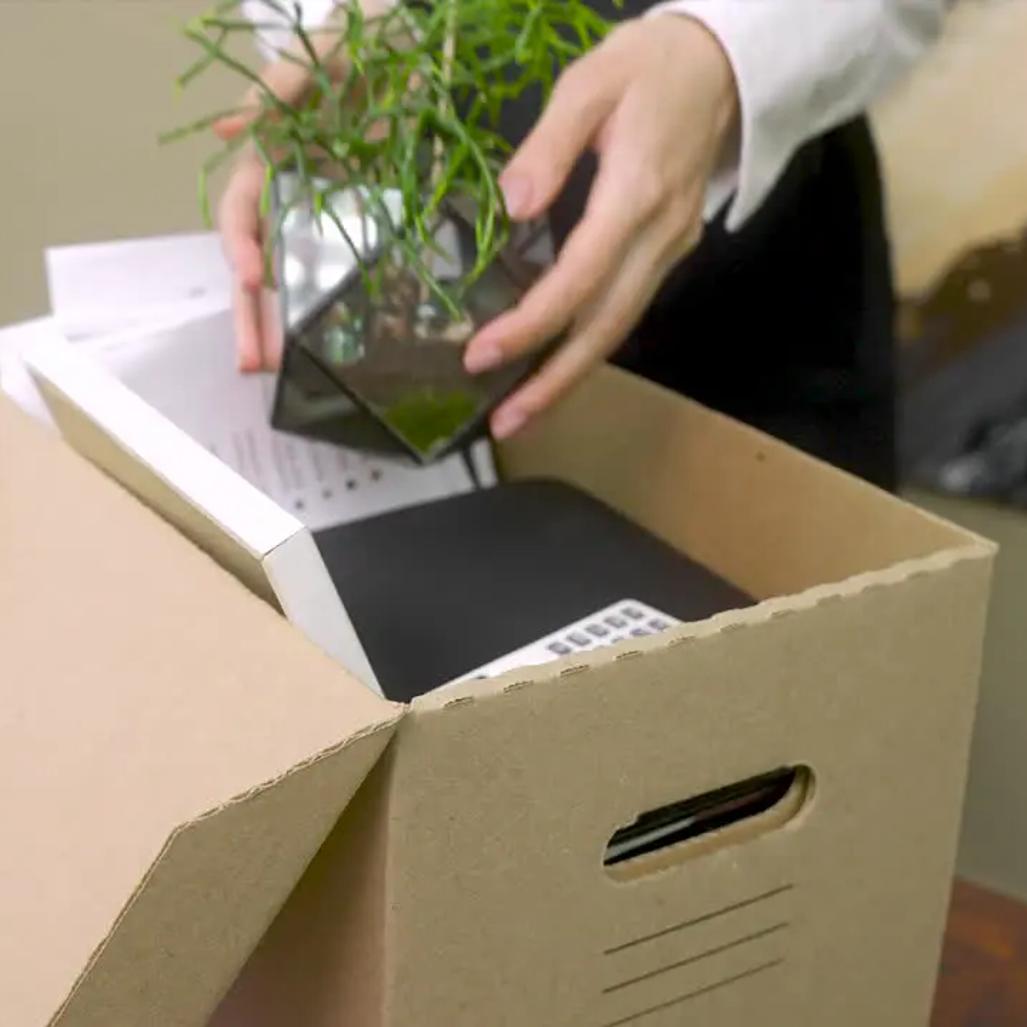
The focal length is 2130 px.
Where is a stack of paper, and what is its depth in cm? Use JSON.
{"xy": [206, 384], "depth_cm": 84.4}
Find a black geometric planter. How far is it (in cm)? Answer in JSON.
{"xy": [390, 330], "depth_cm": 78.4}
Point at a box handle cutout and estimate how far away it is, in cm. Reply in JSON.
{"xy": [706, 823], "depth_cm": 68.1}
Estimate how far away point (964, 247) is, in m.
1.102
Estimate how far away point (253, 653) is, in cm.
61.6
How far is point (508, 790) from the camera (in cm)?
60.5
